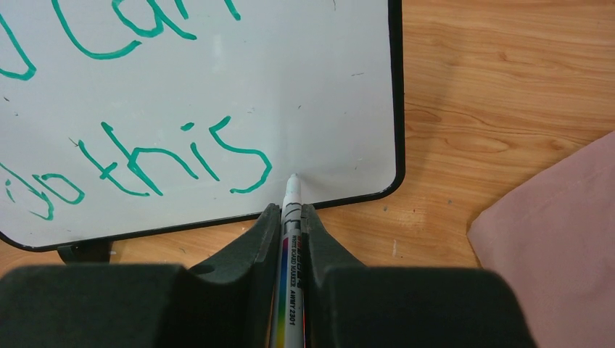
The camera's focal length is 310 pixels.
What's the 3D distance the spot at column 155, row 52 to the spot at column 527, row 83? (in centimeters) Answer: 26.4 cm.
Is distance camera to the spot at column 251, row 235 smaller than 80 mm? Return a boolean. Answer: False
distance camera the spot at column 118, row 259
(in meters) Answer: 0.251 m.
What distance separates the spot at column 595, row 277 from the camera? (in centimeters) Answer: 18.1 cm.
